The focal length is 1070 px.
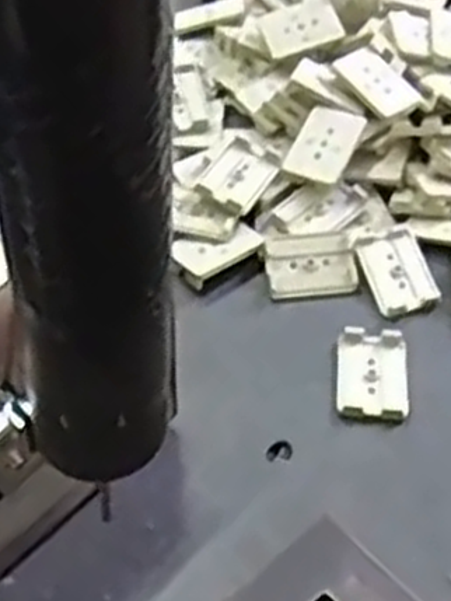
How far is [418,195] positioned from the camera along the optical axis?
1.531 feet

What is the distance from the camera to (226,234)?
1.498 ft

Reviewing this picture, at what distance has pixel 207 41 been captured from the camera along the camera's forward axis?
0.542 m

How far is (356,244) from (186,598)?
16.5 cm

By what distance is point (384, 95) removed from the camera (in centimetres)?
47.9

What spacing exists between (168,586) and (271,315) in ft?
0.395

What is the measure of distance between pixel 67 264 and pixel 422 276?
10.19 inches

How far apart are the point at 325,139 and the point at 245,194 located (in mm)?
44

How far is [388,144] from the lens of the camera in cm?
47.7

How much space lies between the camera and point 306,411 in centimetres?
41.5

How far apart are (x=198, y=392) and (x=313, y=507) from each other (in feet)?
0.211

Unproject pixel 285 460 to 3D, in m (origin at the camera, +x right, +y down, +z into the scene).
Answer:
(0.022, 0.059, 0.403)

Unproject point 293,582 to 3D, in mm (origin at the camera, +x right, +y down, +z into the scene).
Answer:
(22, 90, 350)

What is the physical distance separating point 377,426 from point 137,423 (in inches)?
6.84

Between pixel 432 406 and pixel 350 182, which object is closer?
pixel 432 406

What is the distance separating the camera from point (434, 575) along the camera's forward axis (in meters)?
0.375

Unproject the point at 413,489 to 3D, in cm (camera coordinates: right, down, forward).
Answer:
(6.9, 6.8, 39.4)

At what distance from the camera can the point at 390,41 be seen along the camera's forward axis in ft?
1.629

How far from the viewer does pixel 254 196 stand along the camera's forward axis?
1.531 ft
